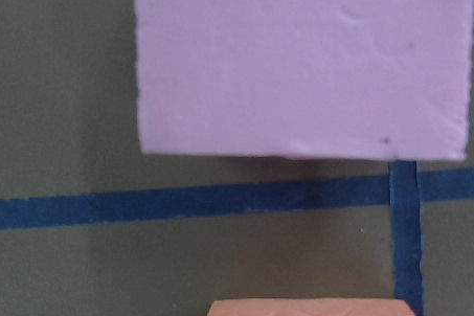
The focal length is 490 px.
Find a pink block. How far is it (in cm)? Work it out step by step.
Pixel: (291, 44)
Endpoints: (138, 46), (470, 46)
Apparent size = 470 − 138 = 332 px
True size ≈ 6.1 cm
Distance from the camera = focal length × true size ÷ apparent size = 490 × 6.1 ÷ 332 = 9.0 cm
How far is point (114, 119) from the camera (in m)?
0.150
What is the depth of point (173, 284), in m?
0.156
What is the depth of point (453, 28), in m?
0.089
